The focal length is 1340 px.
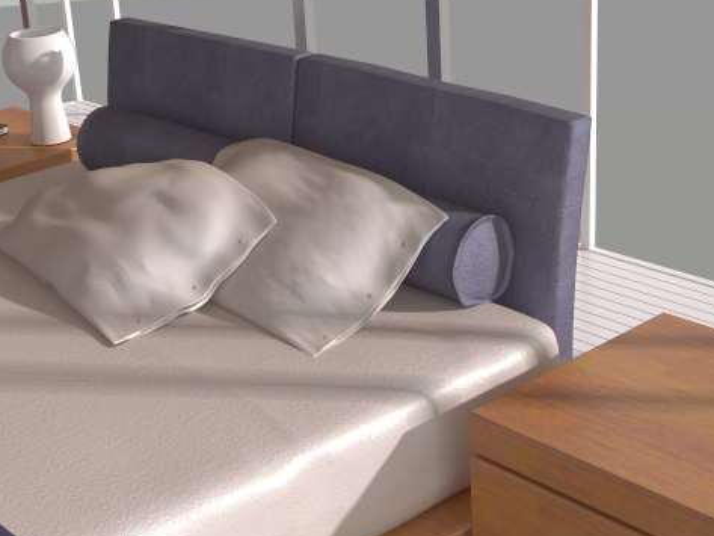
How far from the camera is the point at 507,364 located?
2.56 meters

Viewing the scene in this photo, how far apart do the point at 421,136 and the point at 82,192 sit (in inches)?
31.5

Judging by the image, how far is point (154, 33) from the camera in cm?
365

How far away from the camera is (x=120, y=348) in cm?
266

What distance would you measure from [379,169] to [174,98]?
0.82 metres

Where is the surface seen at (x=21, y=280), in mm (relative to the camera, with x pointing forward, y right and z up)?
(3033, -770, -28)

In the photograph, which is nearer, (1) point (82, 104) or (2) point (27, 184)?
(2) point (27, 184)

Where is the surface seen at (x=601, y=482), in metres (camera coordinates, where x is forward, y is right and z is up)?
(2.17, 0.39, -0.34)

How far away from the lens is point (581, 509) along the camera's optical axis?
2223 millimetres

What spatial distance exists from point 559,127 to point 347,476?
84 centimetres

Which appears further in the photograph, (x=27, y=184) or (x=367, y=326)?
(x=27, y=184)

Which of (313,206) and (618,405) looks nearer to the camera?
(618,405)

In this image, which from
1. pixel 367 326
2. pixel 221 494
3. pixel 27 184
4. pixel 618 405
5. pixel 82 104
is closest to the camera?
pixel 221 494

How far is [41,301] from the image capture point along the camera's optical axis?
9.55 ft

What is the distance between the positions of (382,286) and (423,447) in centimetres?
40

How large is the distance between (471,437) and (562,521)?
0.22 meters

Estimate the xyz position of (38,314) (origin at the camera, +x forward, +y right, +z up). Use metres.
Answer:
(2.84, -0.69, -0.10)

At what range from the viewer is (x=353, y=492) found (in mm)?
2348

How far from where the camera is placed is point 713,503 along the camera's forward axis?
2057 mm

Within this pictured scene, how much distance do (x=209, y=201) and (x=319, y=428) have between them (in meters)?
0.74

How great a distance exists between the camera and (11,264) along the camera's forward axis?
3.12 meters

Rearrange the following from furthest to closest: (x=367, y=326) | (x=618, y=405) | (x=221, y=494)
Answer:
(x=367, y=326) → (x=618, y=405) → (x=221, y=494)

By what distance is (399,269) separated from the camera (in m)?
2.72
